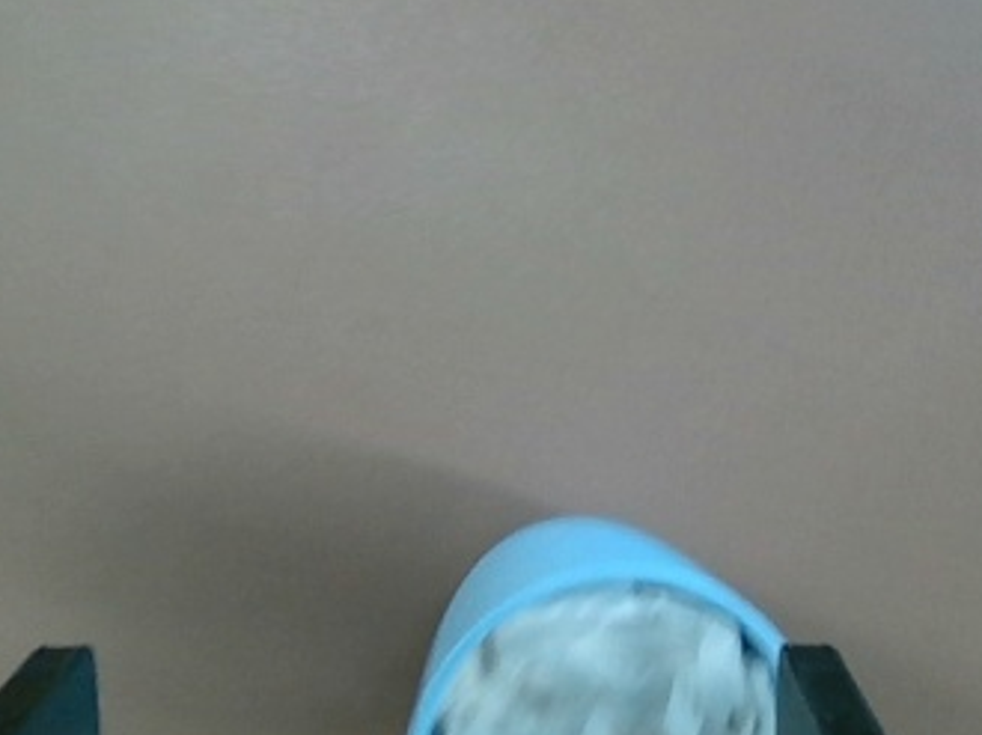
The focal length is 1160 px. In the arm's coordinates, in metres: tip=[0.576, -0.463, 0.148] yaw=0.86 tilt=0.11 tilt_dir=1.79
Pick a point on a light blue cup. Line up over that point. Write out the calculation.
Light blue cup: at (566, 554)
Going straight down, the gripper lands at: (439, 460)
Error right in the image ≈ 0.027 m
Error up in the image ≈ -0.008 m
Image right, in the arm's axes = (cos(yaw), sin(yaw)) = (cos(0.86), sin(0.86)) = (0.652, 0.758)
Image up, in the arm's axes = (-sin(yaw), cos(yaw)) = (-0.758, 0.652)
Move = error right × image right + error up × image up = 0.027 × (0.652, 0.758) + (-0.008) × (-0.758, 0.652) = (0.024, 0.015) m
New position = tip + move = (0.576, -0.463) + (0.024, 0.015) = (0.600, -0.448) m
Distance to move = √(0.024² + 0.015²) = 0.028 m
Lined up already (within 0.02 m)? 0.028 ≥ 0.02, so no
